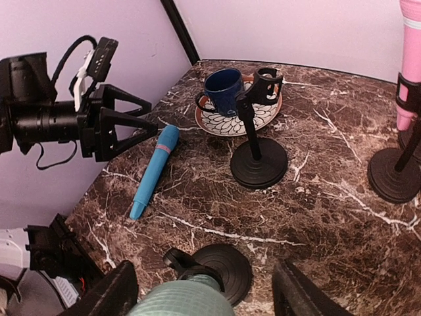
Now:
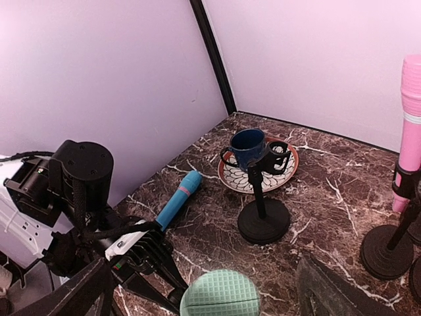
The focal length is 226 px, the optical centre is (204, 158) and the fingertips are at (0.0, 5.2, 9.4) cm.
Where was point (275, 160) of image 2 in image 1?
[266, 89]
